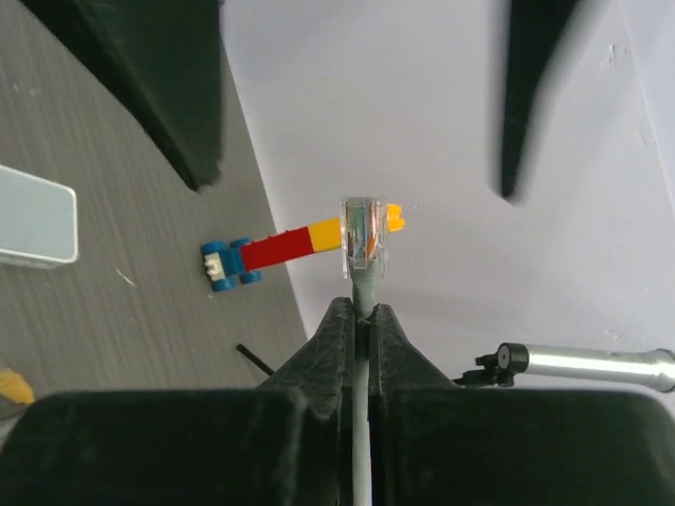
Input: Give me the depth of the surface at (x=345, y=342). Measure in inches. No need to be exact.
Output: It's roughly 4 in from the lens.
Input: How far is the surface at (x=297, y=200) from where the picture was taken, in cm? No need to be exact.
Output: About 79 cm from the camera.
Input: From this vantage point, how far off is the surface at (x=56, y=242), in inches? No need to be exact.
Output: Roughly 15 in.
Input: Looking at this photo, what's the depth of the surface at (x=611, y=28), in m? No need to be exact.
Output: 0.60 m, roughly.
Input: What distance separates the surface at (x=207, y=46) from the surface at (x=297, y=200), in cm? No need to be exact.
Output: approx 65 cm
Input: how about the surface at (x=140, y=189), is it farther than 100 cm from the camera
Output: no
